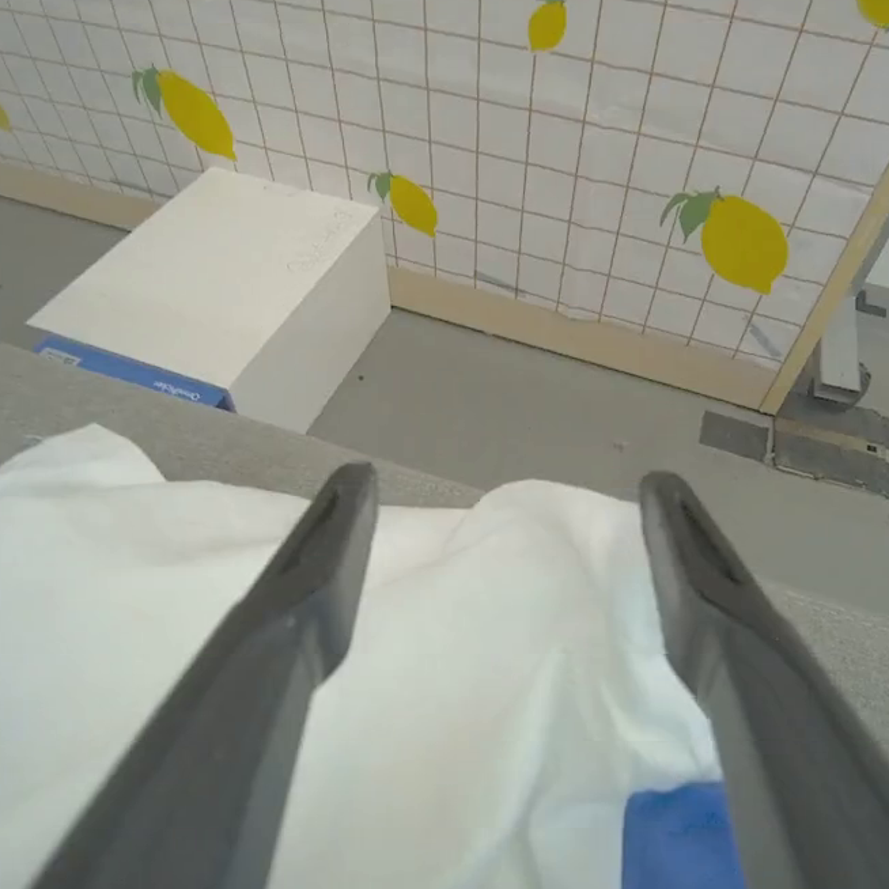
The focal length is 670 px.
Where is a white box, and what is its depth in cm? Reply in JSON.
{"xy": [235, 298], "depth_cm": 63.4}
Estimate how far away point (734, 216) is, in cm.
59.3
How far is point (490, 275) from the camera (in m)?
0.745
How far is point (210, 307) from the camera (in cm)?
62.6
